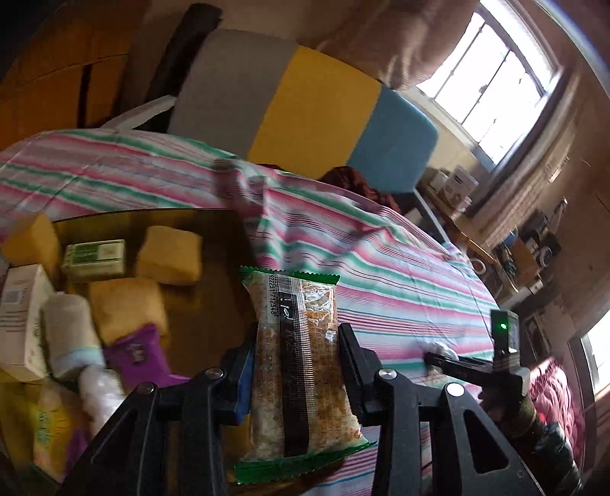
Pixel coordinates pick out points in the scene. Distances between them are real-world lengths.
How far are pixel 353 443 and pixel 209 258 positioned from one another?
24.4cm

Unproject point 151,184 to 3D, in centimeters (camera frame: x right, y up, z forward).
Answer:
(-23.2, 12.9, 29.9)

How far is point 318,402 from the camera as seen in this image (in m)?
0.08

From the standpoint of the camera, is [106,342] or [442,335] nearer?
[106,342]

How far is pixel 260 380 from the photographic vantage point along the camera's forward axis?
85mm

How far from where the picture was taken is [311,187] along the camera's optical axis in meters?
0.49

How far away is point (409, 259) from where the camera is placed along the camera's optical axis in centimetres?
49.3

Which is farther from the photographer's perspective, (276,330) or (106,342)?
(106,342)

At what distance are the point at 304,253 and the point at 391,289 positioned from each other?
173mm

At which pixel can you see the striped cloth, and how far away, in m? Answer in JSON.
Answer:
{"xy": [381, 274], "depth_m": 0.400}

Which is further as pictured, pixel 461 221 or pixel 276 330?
pixel 461 221

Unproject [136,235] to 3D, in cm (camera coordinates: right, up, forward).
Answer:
(-18.3, 3.4, 21.4)

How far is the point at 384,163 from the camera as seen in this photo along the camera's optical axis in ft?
2.96

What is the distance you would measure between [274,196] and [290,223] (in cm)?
6.0

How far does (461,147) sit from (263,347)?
66.18 inches

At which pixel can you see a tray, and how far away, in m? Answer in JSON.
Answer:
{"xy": [214, 228], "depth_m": 0.259}

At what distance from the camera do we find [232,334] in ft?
0.72

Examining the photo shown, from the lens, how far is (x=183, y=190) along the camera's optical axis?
0.32 m

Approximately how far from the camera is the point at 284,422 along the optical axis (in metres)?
0.08

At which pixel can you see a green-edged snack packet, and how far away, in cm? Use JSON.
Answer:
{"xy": [301, 366], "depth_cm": 9.2}
